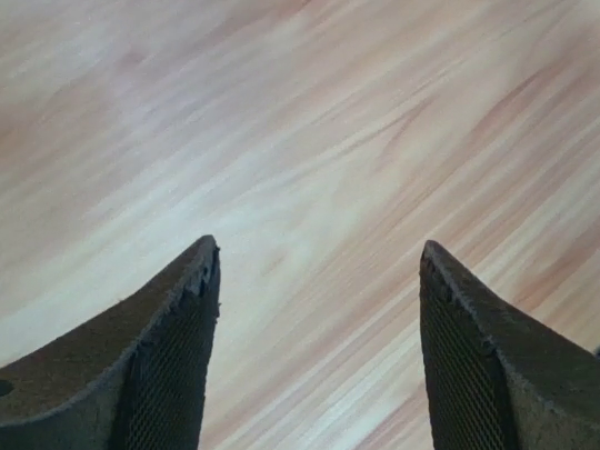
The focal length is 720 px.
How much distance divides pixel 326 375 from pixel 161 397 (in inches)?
7.97

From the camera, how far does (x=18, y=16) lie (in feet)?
0.65

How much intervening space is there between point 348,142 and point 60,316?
117 millimetres

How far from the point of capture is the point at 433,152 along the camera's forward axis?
0.29 m

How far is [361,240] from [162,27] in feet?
0.38

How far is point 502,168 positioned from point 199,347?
8.60 inches

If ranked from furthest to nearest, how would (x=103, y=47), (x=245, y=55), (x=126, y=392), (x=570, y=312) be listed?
(x=570, y=312) → (x=245, y=55) → (x=103, y=47) → (x=126, y=392)

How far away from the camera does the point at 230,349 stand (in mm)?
270

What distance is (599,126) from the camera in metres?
0.34

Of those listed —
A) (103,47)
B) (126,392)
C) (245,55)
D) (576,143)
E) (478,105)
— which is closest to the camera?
(126,392)

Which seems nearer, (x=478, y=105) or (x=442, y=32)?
(x=442, y=32)

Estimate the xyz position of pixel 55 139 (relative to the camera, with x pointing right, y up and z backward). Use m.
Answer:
(-0.073, 0.026, -0.215)

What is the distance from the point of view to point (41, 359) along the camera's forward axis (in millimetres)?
89

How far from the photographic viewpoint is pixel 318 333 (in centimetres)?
28.8

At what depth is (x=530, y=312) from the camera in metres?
0.35

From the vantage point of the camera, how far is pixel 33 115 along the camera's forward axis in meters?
0.21

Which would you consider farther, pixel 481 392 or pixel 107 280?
pixel 107 280

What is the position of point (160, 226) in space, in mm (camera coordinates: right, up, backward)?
(-46, 0, -241)

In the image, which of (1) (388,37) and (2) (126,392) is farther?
(1) (388,37)

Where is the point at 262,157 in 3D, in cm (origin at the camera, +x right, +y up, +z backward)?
(-1.3, 2.4, -25.2)

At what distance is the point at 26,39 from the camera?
20.2cm

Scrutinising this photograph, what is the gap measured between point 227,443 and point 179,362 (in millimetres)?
182

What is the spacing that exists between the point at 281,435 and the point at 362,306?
6.0cm
